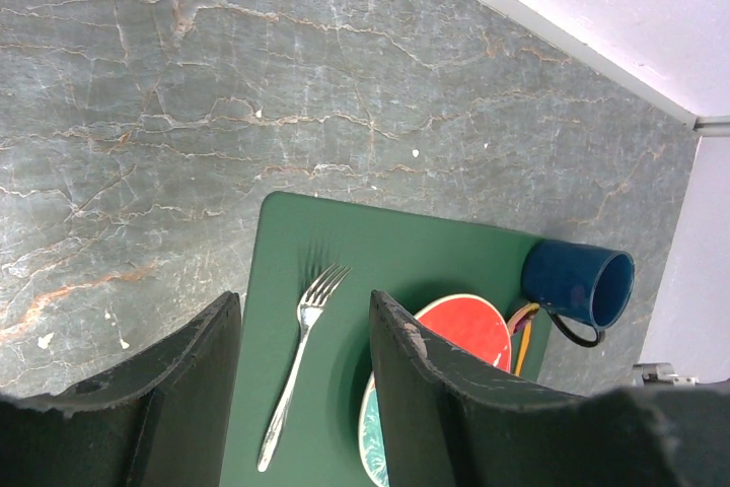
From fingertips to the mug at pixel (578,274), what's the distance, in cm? Roughly 43.3 cm
